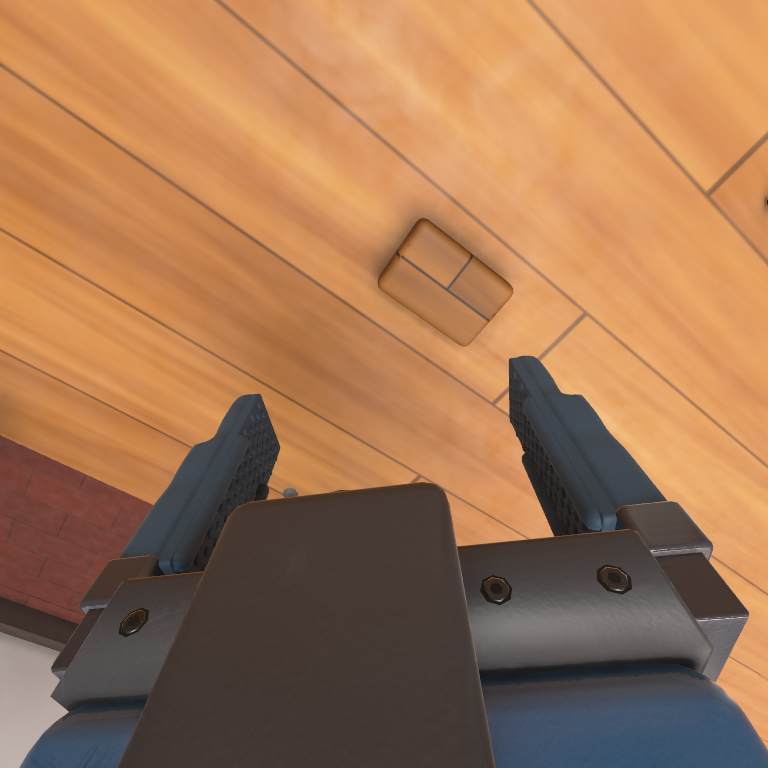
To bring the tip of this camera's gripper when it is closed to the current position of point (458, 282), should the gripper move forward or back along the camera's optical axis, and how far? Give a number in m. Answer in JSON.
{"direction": "forward", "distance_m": 0.136}

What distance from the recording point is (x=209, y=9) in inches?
9.53

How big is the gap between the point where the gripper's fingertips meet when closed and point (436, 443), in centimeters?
24.9

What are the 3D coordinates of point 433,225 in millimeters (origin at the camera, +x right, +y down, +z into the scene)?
(35, -111, 280)

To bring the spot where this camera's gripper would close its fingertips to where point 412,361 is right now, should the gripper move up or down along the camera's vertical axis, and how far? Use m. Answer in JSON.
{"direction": "up", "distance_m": 0.029}

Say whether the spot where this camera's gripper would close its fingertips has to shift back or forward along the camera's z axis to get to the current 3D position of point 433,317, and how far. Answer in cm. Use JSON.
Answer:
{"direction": "forward", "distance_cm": 14.9}

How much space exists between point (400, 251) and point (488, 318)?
3.34 inches

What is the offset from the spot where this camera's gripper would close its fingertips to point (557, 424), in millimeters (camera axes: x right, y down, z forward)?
(47, 3, -48)

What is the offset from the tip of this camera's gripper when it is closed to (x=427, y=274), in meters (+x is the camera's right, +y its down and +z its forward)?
(0.031, -0.089, 0.134)

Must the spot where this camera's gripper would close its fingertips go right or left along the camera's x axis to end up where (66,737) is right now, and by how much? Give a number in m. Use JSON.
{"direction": "left", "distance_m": 0.044}

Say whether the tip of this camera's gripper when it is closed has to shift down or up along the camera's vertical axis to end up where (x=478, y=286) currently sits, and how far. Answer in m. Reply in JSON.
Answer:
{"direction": "up", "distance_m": 0.081}

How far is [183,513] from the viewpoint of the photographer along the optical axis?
103 mm

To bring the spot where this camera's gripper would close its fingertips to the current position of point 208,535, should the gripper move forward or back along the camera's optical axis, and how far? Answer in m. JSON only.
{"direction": "back", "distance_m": 0.051}

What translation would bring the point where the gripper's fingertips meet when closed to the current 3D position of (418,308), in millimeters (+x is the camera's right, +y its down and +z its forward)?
(25, -66, 146)

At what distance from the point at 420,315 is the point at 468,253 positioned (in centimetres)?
5.7

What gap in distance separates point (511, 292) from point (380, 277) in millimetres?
99

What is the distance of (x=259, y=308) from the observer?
1.092 ft

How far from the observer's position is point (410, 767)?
0.030 meters

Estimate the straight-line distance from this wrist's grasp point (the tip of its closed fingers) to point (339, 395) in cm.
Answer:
21.8

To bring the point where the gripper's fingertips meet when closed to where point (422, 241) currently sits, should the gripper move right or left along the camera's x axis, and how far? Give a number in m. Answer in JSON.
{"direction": "right", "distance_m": 0.026}
